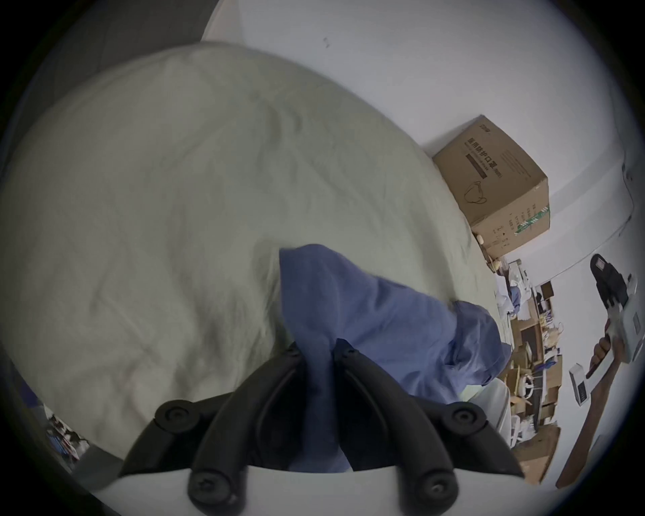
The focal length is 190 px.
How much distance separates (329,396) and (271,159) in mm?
221

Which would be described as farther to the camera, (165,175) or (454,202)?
(454,202)

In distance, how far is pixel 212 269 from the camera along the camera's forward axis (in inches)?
4.63

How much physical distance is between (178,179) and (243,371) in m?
0.159

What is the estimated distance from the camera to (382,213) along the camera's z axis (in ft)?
0.875

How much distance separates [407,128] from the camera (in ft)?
2.866

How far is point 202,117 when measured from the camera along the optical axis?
16.1 cm

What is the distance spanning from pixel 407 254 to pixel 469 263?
14.47 inches

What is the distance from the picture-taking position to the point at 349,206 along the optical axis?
0.228m

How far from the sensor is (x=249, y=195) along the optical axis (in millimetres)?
157

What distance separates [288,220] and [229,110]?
0.643 ft

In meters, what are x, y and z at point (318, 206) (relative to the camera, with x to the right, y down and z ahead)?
(-0.004, -0.057, 0.199)

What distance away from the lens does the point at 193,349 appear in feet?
0.295

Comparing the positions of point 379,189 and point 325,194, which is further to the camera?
point 379,189

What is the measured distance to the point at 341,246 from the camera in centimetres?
19.2

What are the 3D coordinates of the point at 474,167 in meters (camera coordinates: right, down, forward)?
(0.803, -0.485, 0.725)

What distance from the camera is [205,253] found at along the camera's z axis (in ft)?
0.388

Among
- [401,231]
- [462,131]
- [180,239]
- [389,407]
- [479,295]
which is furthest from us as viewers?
[462,131]

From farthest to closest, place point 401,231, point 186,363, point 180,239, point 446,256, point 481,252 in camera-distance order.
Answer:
point 481,252, point 446,256, point 401,231, point 180,239, point 186,363

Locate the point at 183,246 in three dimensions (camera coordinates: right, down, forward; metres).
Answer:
(-0.097, -0.009, 0.111)

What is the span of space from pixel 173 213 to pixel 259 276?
8.4 centimetres

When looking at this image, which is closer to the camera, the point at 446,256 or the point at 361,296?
the point at 361,296

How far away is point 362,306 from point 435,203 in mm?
497
